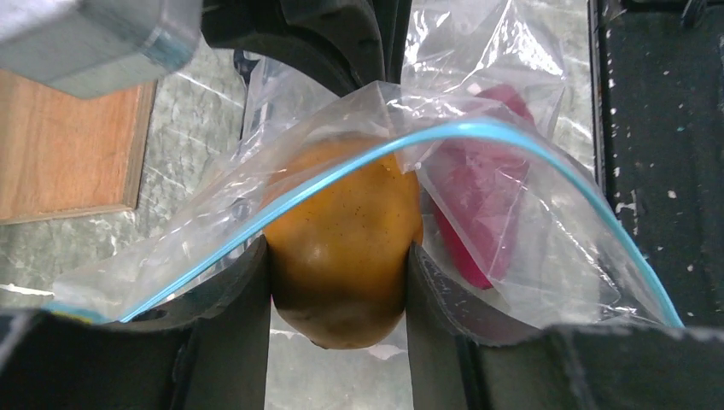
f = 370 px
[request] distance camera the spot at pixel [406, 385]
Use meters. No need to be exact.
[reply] 0.20 metres
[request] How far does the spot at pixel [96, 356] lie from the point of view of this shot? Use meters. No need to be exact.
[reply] 0.04 metres
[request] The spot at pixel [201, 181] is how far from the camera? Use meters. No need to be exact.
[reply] 0.26 metres
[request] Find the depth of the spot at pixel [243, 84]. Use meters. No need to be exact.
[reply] 0.28 metres
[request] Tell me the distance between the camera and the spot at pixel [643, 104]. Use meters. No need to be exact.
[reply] 0.22 metres
